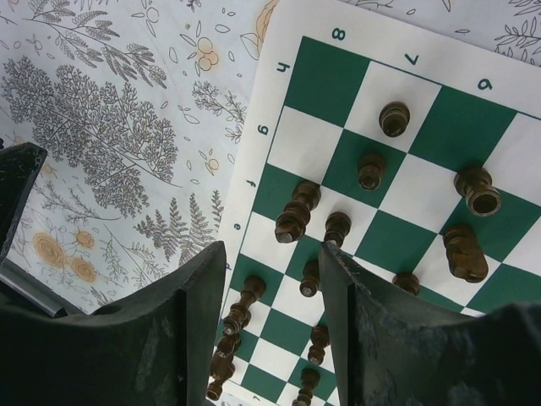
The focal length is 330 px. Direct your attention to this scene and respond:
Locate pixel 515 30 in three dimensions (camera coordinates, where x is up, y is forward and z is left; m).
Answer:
(0.078, 0.145, -0.107)

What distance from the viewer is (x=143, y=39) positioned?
7.91 inches

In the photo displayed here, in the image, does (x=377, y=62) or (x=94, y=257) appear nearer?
(x=377, y=62)

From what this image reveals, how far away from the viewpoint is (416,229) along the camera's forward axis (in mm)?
196

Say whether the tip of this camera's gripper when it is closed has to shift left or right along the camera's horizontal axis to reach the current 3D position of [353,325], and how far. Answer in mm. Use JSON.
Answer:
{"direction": "right", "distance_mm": 23}

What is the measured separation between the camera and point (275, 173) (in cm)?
20.9

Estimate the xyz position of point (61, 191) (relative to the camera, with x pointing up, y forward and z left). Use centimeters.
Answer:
(1.3, 28.1, 18.2)

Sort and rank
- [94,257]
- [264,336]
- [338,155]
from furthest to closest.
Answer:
[94,257] → [264,336] → [338,155]

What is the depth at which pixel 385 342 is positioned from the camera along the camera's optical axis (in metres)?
0.06

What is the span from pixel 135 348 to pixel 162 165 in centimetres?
19.5

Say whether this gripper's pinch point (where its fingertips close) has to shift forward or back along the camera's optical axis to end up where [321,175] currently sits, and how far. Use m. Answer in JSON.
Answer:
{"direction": "forward", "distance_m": 0.051}

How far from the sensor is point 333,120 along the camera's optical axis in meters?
0.18

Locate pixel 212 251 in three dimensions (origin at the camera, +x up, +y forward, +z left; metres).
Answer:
(-0.017, 0.128, 0.024)

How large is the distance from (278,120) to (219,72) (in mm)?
45

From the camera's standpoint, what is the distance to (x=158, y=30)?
0.20 meters

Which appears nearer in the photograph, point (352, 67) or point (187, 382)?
point (187, 382)

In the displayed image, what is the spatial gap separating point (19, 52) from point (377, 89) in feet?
0.82

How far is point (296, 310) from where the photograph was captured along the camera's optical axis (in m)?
0.25

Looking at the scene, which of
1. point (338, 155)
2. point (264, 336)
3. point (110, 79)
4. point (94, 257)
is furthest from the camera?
point (94, 257)

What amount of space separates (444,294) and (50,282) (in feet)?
1.21

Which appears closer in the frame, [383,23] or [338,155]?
[383,23]

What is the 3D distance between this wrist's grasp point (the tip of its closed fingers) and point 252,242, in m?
0.09

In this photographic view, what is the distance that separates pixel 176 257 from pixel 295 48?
7.16 inches

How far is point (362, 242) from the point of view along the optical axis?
0.21 metres

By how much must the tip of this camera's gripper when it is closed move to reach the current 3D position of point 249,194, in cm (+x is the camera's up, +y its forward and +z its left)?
(2.8, 7.2, 1.4)

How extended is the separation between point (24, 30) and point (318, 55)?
20.6cm

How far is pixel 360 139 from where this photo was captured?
18.4 cm
